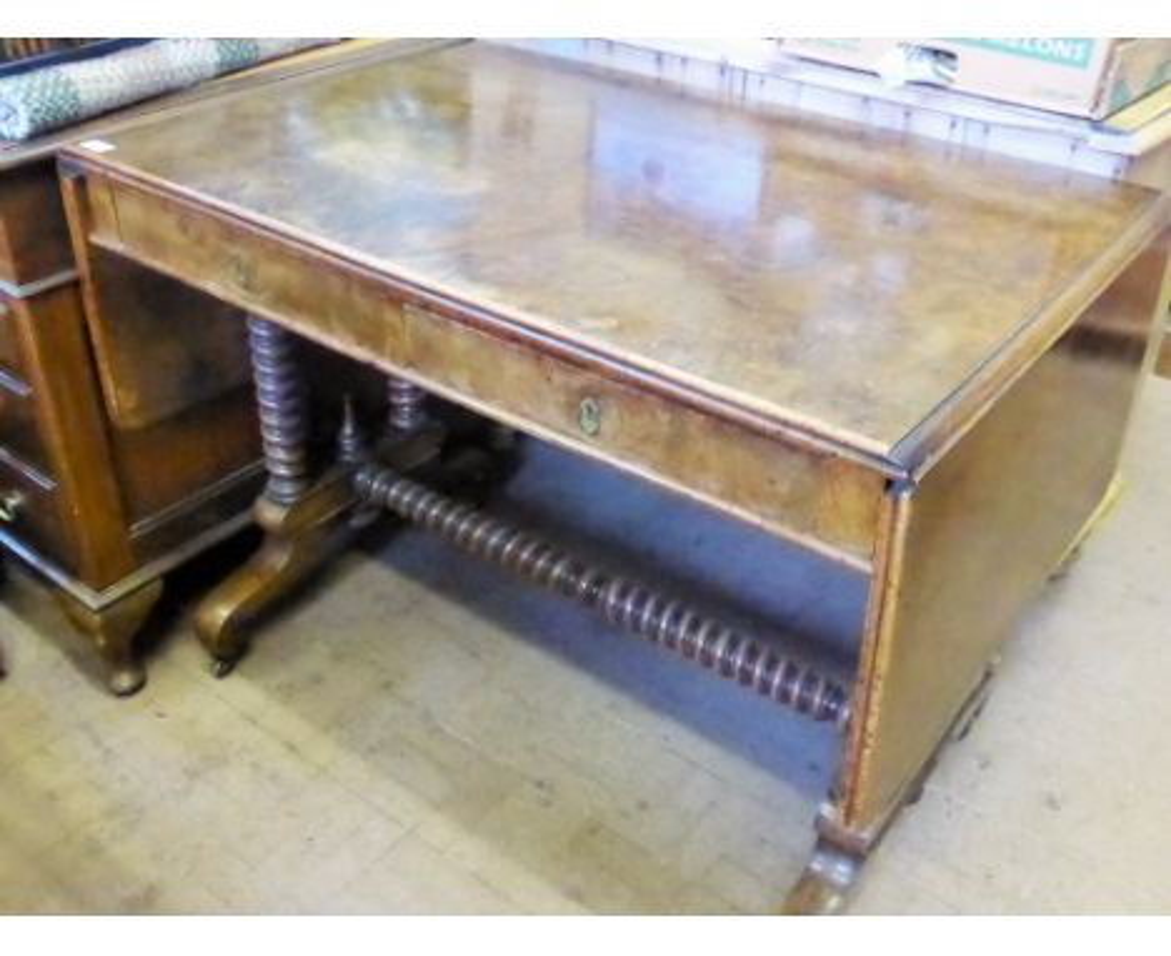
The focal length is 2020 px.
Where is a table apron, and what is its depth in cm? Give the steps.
Location: (501, 371)
Endpoints: (88, 198), (876, 529)
Span in the image = √((876 - 88)² + (529 - 198)²) = 855 px
Physical span ≈ 97.7 cm
Depth = focal length × physical span / span in the image = 2020 × 97.7 / 855 = 230.8 cm
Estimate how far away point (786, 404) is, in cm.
214.0
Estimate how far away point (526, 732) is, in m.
2.931
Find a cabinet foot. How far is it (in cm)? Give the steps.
Location: (116, 634)
Endpoints: (111, 604), (123, 696)
Span in the image = √((123 - 111)² + (696 - 604)²) = 93 px
Physical span ≈ 13.5 cm
Depth = focal length × physical span / span in the image = 2020 × 13.5 / 93 = 293.2 cm
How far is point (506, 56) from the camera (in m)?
3.028
